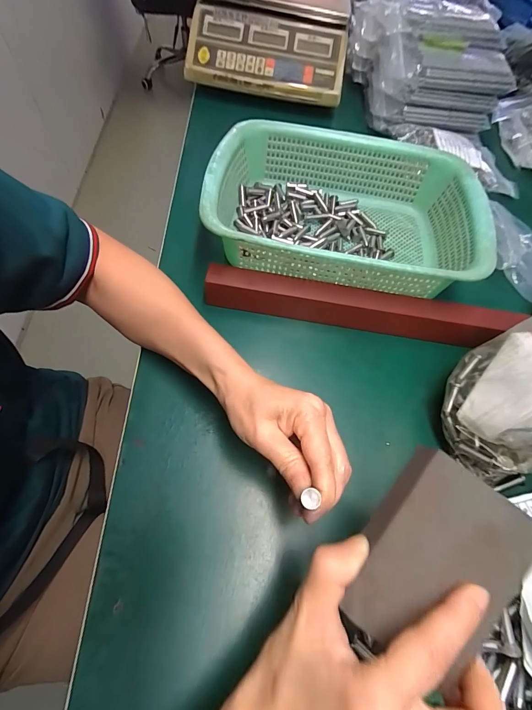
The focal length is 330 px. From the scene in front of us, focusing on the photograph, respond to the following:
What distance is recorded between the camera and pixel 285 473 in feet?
0.701

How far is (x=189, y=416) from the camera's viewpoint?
0.963 feet

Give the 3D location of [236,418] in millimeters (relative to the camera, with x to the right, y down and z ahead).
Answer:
(-21, 45, 233)

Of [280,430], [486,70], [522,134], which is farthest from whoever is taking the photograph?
[522,134]

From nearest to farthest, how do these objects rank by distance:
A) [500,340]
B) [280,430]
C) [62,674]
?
[280,430]
[500,340]
[62,674]

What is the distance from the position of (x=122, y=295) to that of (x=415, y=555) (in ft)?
0.917

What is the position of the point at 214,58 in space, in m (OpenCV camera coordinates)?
(-0.082, -0.470, 0.521)

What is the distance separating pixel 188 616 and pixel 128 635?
4.0 centimetres

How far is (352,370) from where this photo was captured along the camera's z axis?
1.182 feet

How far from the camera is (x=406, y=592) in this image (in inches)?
6.54

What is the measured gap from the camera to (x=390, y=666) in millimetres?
144

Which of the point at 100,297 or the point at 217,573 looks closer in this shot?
the point at 217,573

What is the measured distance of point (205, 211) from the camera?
308 millimetres

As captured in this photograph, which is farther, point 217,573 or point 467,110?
point 467,110

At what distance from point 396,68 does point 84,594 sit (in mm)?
828

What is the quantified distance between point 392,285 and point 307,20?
505 mm

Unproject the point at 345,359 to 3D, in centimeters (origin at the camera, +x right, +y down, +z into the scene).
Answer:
(8.7, 0.5, 35.8)

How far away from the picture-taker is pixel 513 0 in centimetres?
70.9

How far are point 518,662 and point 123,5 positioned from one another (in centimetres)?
245.9

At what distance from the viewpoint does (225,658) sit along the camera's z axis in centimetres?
21.8

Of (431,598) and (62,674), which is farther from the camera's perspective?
(62,674)

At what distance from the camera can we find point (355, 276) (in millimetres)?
335

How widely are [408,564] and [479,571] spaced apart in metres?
0.034
